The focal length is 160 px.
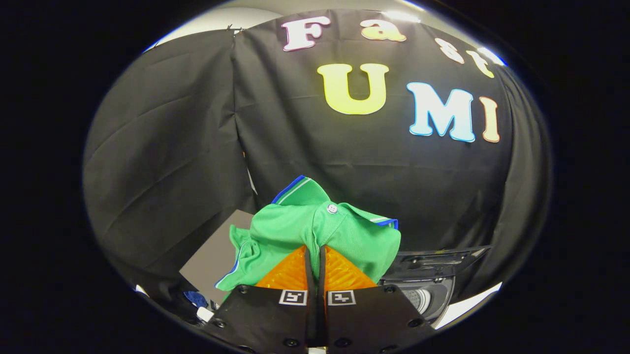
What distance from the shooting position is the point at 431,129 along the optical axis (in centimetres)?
57.9

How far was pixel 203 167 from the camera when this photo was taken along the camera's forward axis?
2.199 feet

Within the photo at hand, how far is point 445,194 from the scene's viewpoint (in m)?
0.712

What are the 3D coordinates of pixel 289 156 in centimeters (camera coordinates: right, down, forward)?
(-16.6, -17.5, 85.7)

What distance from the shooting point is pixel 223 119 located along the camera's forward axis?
68.5 centimetres

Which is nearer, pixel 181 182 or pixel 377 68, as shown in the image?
pixel 377 68

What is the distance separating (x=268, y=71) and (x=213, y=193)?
80.3 centimetres

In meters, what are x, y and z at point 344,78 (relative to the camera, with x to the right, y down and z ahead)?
(0.112, -0.553, 0.578)

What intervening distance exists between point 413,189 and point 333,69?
0.795 m

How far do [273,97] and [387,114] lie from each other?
0.560 metres

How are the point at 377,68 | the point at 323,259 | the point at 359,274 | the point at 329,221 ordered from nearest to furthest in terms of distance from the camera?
the point at 359,274 → the point at 323,259 → the point at 329,221 → the point at 377,68

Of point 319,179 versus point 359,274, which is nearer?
point 359,274

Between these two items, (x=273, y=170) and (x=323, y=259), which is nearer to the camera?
(x=323, y=259)

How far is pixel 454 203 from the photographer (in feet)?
2.366

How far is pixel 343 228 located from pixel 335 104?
0.703 metres

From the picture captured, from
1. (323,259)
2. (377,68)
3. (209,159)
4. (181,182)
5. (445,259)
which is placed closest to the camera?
(323,259)

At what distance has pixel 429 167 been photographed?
0.674 meters

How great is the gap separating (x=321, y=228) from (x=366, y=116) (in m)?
0.692

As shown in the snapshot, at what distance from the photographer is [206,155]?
668mm

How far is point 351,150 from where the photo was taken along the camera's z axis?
0.769 metres

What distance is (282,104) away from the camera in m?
0.693

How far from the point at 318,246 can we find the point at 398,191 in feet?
2.586

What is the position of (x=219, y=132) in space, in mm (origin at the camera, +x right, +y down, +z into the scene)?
(-534, -316, 691)
